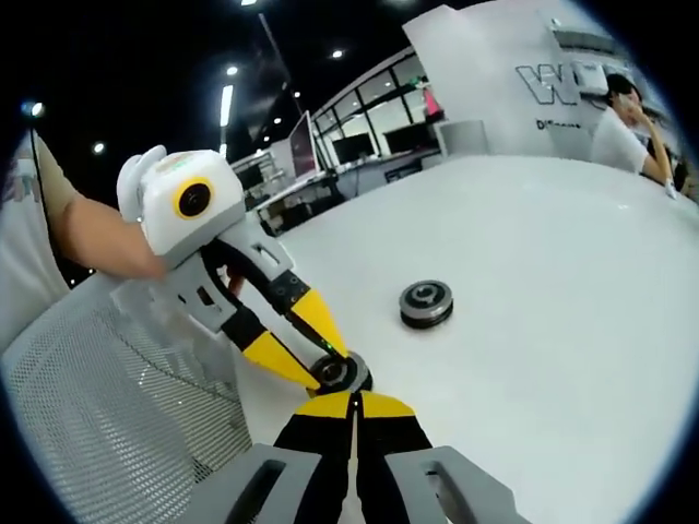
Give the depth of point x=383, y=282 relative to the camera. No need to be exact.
about 24 cm
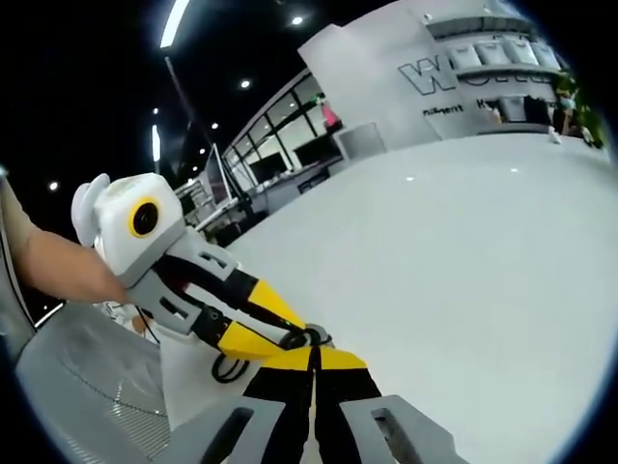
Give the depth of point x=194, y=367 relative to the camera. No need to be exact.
about 17 cm
